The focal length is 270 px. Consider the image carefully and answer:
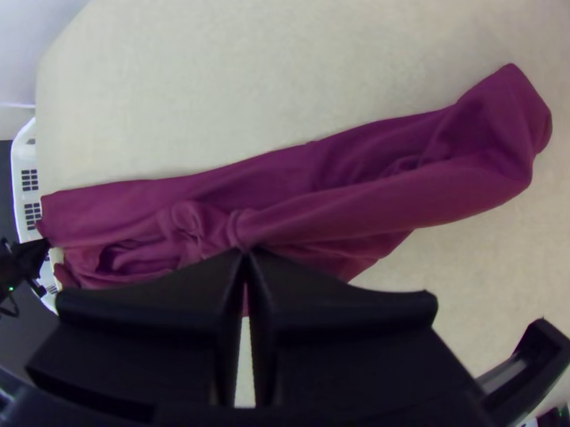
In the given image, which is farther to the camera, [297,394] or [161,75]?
[161,75]

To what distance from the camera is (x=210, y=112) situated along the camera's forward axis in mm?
217

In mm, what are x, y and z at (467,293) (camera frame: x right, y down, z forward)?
(139, 64, 166)

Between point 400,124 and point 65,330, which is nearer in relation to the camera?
point 65,330

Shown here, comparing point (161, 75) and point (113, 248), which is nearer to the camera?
point (161, 75)

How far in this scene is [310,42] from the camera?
173 millimetres

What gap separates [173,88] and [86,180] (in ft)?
0.717

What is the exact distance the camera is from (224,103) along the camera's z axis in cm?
21.0

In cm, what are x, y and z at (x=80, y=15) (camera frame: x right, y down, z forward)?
(-35.7, -34.9, 28.1)

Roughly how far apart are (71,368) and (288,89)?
202 millimetres

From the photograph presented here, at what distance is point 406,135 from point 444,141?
0.083 feet

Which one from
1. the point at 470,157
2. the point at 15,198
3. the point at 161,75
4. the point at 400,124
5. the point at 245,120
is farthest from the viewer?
the point at 15,198

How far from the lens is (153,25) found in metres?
0.223

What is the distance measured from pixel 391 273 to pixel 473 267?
0.065 metres

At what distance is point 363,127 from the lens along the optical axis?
0.550 ft

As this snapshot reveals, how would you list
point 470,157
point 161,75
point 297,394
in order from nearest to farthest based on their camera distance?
point 297,394
point 470,157
point 161,75

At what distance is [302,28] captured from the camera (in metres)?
0.172

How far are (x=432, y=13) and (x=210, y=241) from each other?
0.798 ft

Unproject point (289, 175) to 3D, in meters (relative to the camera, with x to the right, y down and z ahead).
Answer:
(0.003, -0.026, 0.191)

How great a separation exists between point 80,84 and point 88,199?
0.623 ft

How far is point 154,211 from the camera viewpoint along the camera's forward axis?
0.240 m

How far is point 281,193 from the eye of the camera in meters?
0.194

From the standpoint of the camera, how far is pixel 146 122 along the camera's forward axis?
0.817 feet
